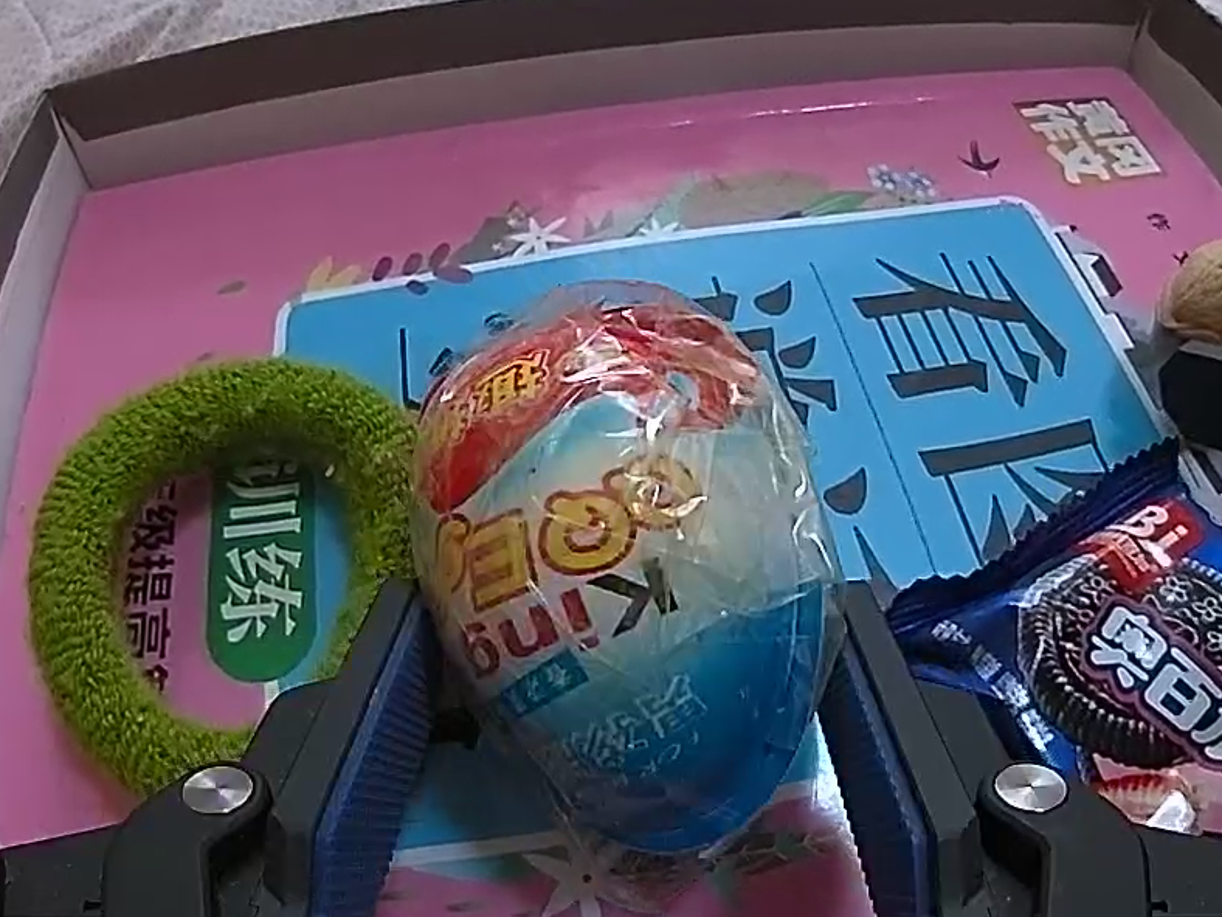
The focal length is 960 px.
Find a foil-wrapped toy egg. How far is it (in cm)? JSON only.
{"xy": [621, 564], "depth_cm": 9.8}
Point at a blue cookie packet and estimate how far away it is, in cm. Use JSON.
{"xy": [1162, 660], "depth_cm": 11.2}
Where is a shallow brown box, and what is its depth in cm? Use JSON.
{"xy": [586, 20], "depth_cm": 21.6}
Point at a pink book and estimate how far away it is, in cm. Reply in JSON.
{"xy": [650, 160], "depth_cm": 21.2}
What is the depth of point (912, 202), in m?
0.205
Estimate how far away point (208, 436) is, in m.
0.151
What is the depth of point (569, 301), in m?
0.125
